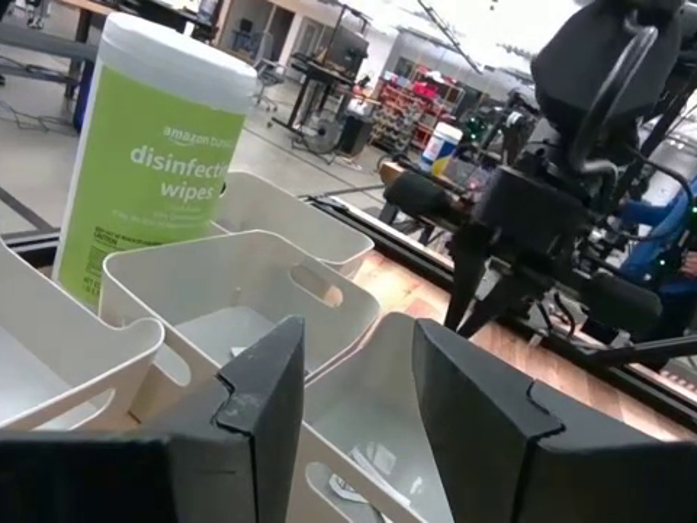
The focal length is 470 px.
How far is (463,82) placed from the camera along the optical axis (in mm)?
4829

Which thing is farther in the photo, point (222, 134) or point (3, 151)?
point (3, 151)

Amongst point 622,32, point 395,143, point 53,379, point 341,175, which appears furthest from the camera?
point 395,143

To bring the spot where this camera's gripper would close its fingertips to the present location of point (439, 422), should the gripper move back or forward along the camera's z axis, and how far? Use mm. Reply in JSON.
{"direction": "back", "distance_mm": 19}

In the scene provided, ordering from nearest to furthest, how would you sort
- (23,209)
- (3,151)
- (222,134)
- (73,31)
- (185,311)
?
(222,134) → (185,311) → (23,209) → (3,151) → (73,31)

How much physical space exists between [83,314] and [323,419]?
0.185 meters

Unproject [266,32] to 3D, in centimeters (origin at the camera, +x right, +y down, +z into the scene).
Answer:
(-85.7, -237.8, 484.6)

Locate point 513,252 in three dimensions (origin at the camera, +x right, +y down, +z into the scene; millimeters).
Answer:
(106, -6, 311)

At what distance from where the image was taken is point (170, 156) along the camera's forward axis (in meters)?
0.304

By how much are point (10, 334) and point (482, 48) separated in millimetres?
5158

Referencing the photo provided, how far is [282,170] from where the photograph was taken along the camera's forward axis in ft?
12.447

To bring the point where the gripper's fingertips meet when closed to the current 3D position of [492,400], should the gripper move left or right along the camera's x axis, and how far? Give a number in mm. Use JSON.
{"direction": "right", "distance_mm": 18}

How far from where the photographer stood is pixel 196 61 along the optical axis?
285mm

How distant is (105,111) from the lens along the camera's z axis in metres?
0.292

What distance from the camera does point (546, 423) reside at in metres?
0.063

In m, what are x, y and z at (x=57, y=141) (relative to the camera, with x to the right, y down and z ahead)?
(-1.879, -0.774, 2.911)

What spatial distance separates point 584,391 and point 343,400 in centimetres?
40.5

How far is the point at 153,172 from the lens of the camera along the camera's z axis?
0.998 ft

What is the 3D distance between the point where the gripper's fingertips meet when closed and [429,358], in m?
0.019

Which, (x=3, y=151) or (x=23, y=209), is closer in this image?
(x=23, y=209)

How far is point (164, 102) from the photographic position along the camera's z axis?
11.29 inches

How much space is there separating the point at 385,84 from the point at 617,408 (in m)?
4.805

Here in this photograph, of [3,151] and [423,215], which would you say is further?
[3,151]

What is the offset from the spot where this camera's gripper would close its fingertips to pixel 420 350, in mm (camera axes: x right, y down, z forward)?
(12, -1, -8)

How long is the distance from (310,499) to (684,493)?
8.57 inches

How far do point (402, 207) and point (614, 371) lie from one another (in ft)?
1.782

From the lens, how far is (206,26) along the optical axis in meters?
3.501
